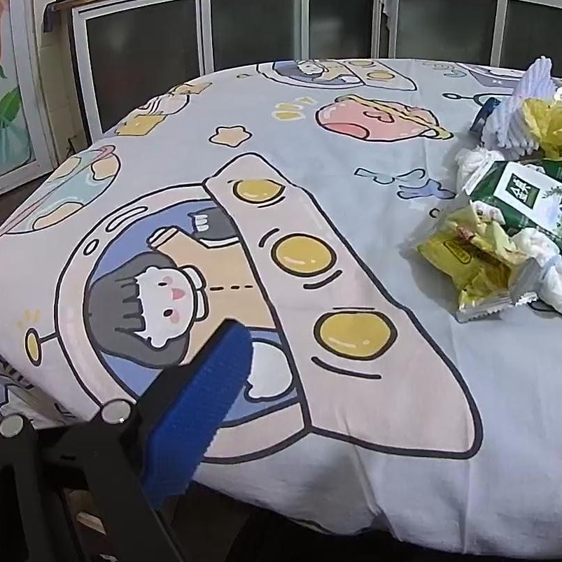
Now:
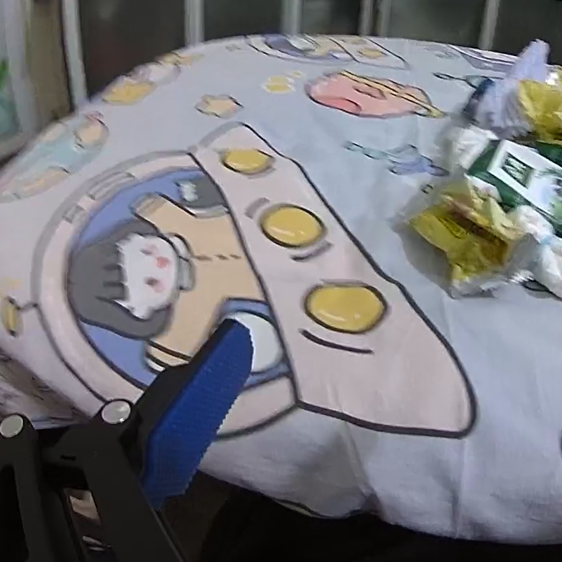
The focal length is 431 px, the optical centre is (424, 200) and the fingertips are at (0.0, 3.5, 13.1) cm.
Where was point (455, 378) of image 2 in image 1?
[461, 400]
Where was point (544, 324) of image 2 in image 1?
[549, 344]
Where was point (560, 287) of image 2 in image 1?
out of view
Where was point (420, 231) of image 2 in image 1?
[426, 256]
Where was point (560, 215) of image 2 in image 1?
out of view
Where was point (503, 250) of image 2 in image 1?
[507, 275]
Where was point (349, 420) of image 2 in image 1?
[357, 443]
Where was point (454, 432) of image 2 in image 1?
[460, 454]
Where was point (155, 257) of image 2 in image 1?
[170, 289]
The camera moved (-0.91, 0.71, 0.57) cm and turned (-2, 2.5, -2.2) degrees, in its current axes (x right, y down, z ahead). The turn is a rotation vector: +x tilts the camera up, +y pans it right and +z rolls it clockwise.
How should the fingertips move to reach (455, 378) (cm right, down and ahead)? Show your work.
Match in image 1: (461, 400)
Lens distortion: noticeable, but triangulation still works here
With the camera's turn undone = (461, 400) rotated by (2, -2.5, 2.2) degrees = (434, 382)
Shift in x = 434 - 455 = -21 px
Pixels from centre = 434 - 424 = 10 px
Depth = (focal length × move right - pixels from centre × move ahead) / shift = (431 × (-0.91) - 10 × 0.57) / (-21) = (-392.21 - 5.7) / (-21) = -397.91 / (-21) = 18.9 cm
Right of the camera ≈ 1.5 cm
Down from the camera ≈ 8.4 cm
Offset = (right, down, depth) - fingertips = (1.5, 8.4, 18.9) - (0.0, 3.5, 13.1) = (1.5, 4.9, 5.8) cm
Would closing now pinch that exact spot? no
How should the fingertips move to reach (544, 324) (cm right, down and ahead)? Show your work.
Match in image 1: (549, 344)
Lens distortion: too large to triangulate
Depth by eye ≈ 24.1 cm
Right of the camera ≈ 7.1 cm
Down from the camera ≈ 7.4 cm
Offset = (right, down, depth) - fingertips = (7.1, 7.4, 24.1) - (0.0, 3.5, 13.1) = (7.1, 3.9, 11.0) cm
Would closing now pinch that exact spot? no
